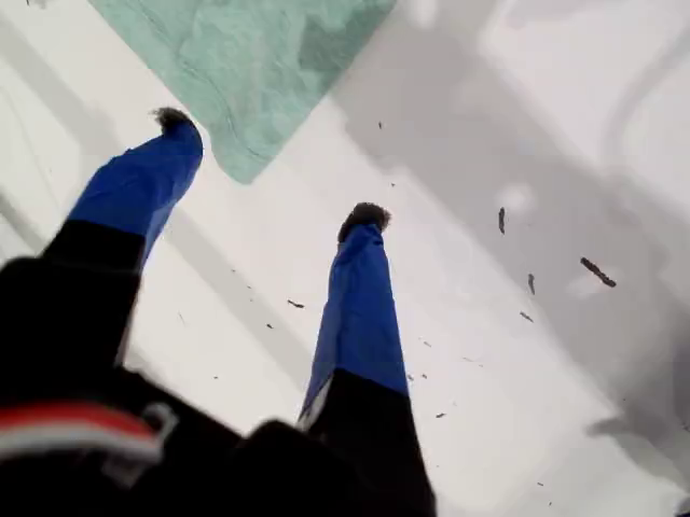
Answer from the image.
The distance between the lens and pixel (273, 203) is 0.276 meters.
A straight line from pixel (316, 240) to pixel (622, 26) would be 0.159 meters long.
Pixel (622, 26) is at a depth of 0.162 meters.
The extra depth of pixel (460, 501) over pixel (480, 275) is 0.077 meters.
